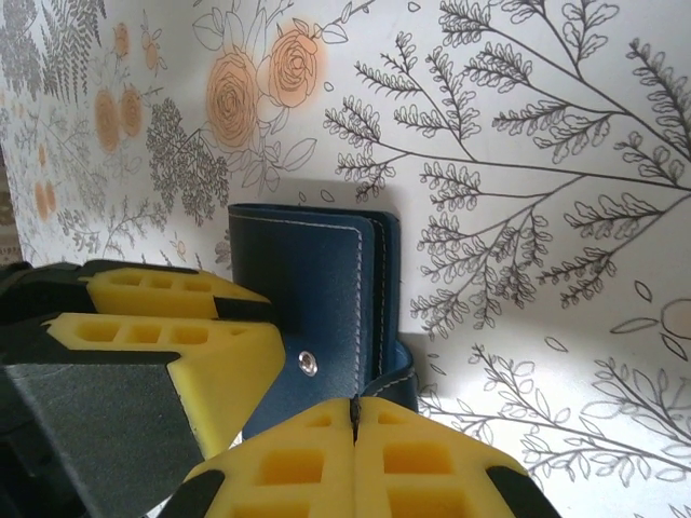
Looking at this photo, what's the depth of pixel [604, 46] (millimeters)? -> 89 mm.
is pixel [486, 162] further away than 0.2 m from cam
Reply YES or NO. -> NO.
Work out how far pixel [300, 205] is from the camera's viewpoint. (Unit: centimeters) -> 16.2 cm.
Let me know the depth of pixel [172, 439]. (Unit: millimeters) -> 112 mm.
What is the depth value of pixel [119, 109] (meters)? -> 0.260 m.
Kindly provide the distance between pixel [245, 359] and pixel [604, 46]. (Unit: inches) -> 4.7 in.
